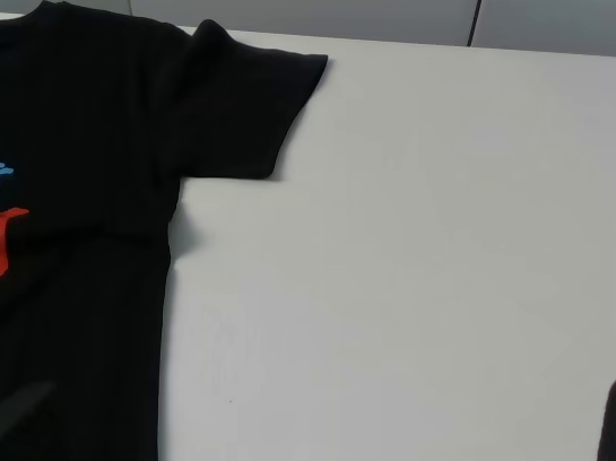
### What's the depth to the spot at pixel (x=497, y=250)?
Somewhere near 47.9 centimetres.

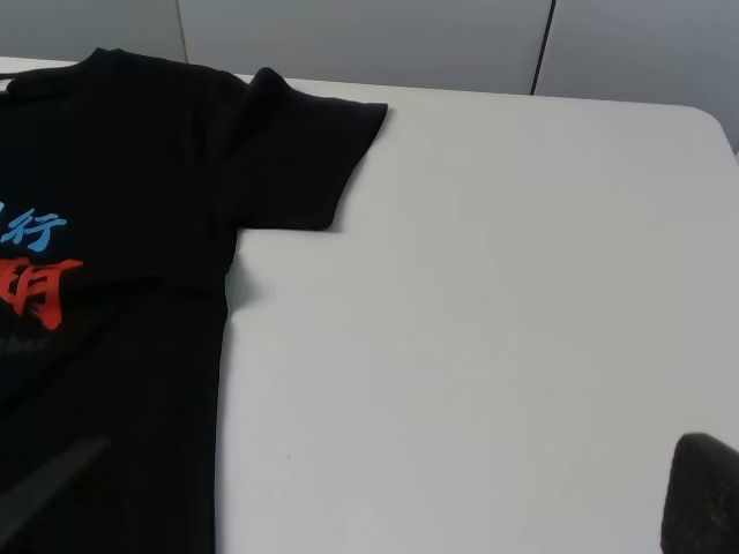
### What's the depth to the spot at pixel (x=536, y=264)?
Somewhere near 50.1 centimetres.

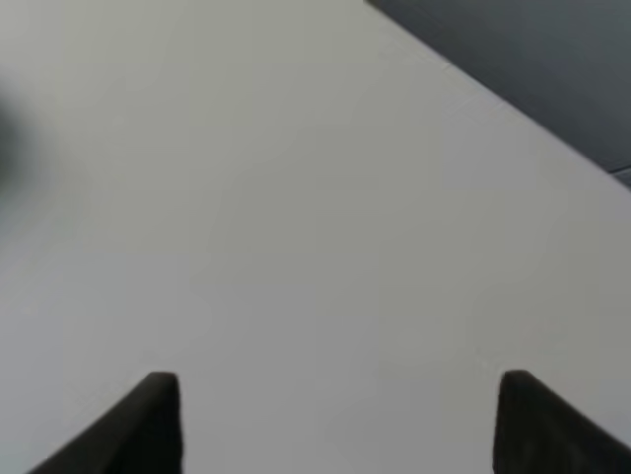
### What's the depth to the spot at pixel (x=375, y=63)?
Somewhere near 35.6 centimetres.

